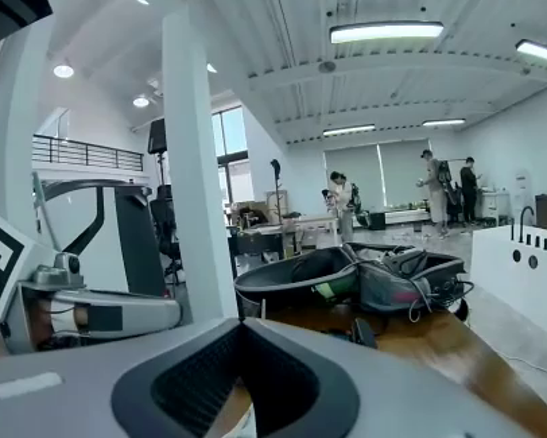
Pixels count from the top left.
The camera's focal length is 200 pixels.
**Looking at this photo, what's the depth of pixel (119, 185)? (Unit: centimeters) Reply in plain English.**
The z-distance from the camera to pixel (119, 185) is 95.2 cm.

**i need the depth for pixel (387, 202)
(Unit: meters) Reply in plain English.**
Seen from the camera, pixel (387, 202) lies at a depth of 4.600 m.

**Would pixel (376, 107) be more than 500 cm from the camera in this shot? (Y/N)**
N

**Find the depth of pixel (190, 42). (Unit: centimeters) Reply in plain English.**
Pixel (190, 42) is at a depth of 101.1 cm.

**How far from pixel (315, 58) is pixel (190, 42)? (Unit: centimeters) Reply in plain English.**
Going straight from pixel (190, 42) to pixel (315, 58) covers 186.9 cm.

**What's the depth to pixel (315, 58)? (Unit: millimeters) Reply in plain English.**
Pixel (315, 58) appears at a camera distance of 2234 mm.

